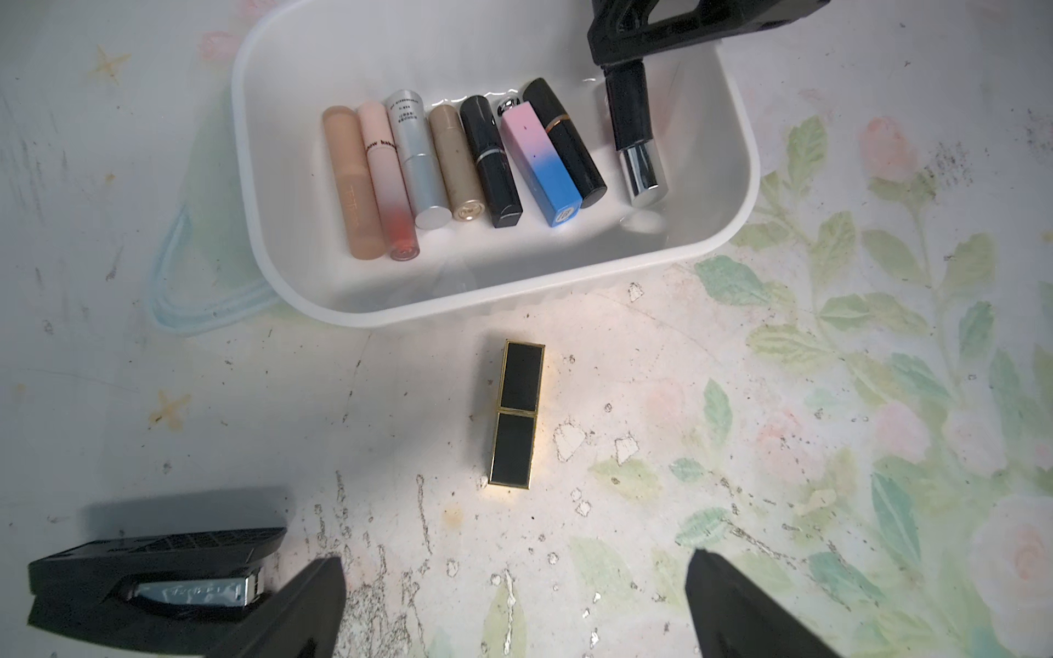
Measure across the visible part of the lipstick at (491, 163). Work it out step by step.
Actual size ≈ 8.0 cm
Edges: (471, 96), (510, 226)
Size in pixels = √((510 - 471)² + (226 - 96)²) = 136 px
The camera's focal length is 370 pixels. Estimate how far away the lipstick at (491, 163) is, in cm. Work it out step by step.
Depth = focal length · actual size / size in pixels = 370 · 8.0 / 136 = 21.8 cm
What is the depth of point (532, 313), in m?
0.233
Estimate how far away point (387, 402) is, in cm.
21.8
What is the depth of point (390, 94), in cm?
23.5
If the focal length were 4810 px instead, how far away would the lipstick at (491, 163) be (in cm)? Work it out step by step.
Depth = focal length · actual size / size in pixels = 4810 · 8.0 / 136 = 282.9 cm
